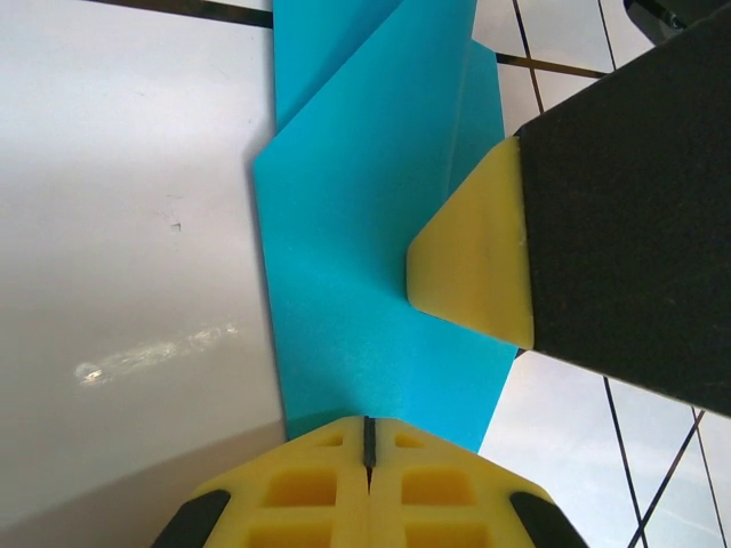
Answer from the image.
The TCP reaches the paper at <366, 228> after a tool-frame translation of 0.1cm left, 3.4cm up and 3.3cm forward.
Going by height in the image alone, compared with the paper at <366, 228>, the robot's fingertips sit lower.
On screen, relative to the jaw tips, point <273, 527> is lower.
